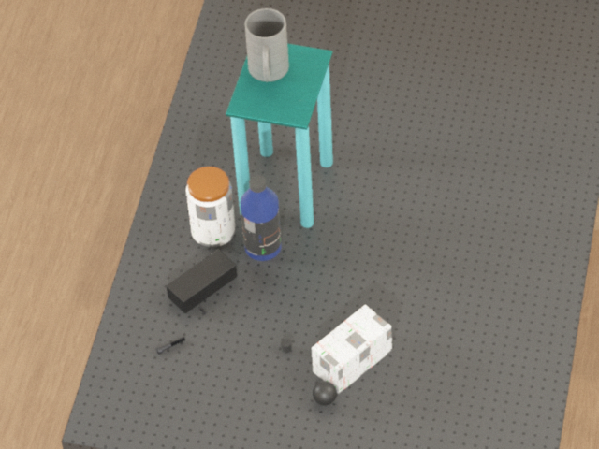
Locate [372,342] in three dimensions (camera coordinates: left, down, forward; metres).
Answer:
(-0.127, 0.205, 3.685)

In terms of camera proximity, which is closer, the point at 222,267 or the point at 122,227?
the point at 222,267

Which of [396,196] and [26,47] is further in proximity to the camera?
[26,47]

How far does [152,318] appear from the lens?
12.535 ft

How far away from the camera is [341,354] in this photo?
144.32 inches

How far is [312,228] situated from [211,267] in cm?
21.7

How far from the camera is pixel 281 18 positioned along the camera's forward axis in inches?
146.24

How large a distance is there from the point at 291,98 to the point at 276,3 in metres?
0.599

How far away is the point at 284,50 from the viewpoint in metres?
3.729

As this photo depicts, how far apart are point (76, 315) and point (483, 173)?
1.177m

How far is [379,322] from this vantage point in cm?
370.4

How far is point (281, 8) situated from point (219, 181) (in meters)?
0.589

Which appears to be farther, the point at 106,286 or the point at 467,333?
the point at 106,286

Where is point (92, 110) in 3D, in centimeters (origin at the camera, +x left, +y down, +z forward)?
(50.1, -27.5, 513.4)

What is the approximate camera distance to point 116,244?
192.12 inches

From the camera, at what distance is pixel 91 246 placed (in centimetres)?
487.9

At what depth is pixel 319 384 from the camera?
3.670 meters
